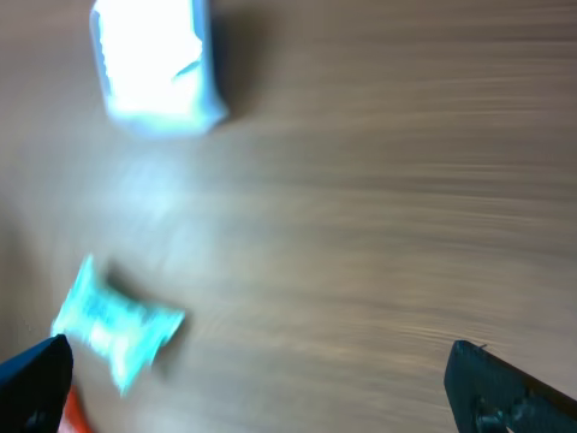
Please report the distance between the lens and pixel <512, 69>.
~32.8 cm
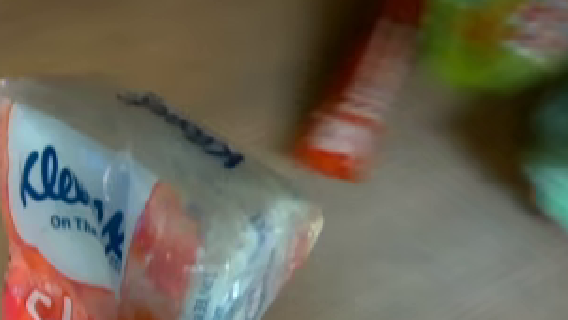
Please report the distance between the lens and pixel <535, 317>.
~37.9 cm
